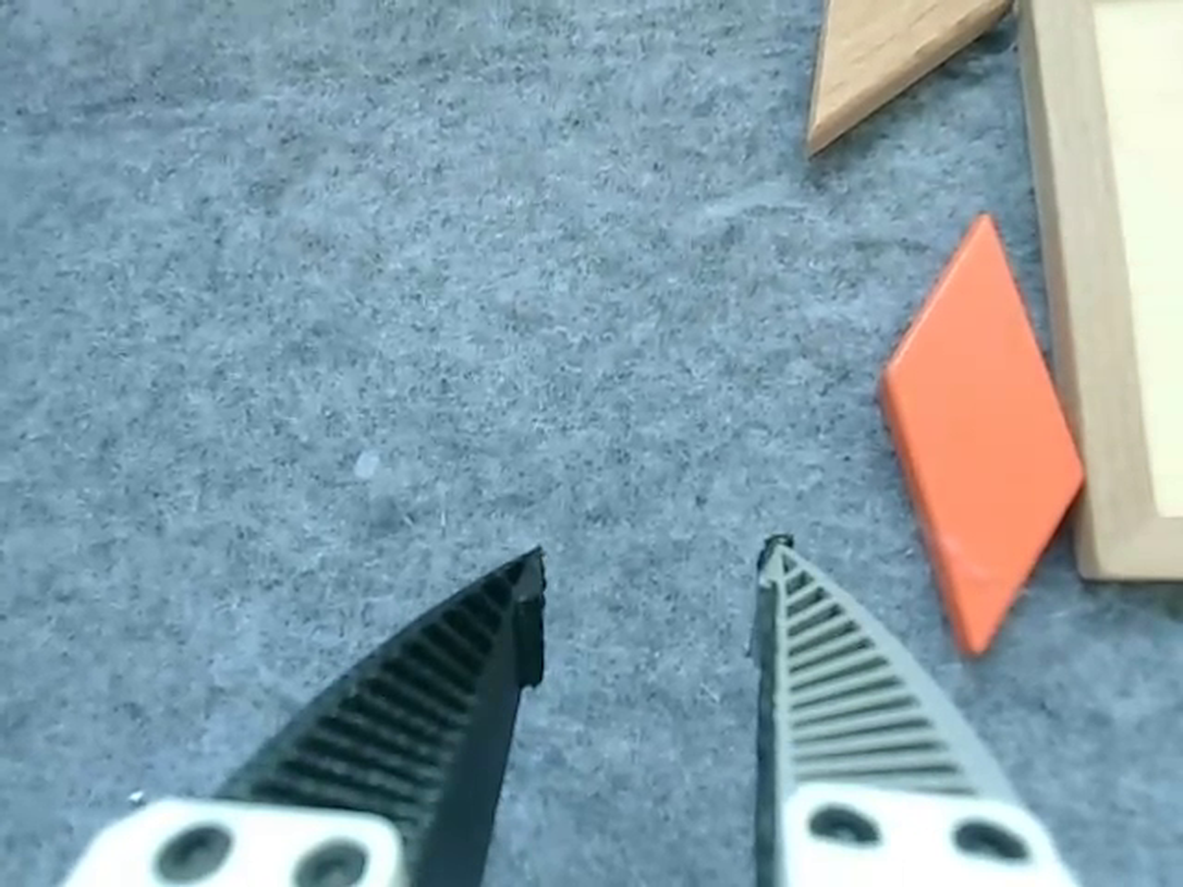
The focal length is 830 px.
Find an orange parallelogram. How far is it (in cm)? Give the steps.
Location: (980, 435)
Endpoints: (900, 460), (1062, 408)
Apparent size = sqrt((1062 - 900)^2 + (460 - 408)^2) = 170 px
Real size: about 2.6 cm
Distance = focal length * real size / apparent size = 830 * 2.6 / 170 = 12.7 cm
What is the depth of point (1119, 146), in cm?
14.7
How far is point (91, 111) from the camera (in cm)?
19.2
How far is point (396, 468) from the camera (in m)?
0.160
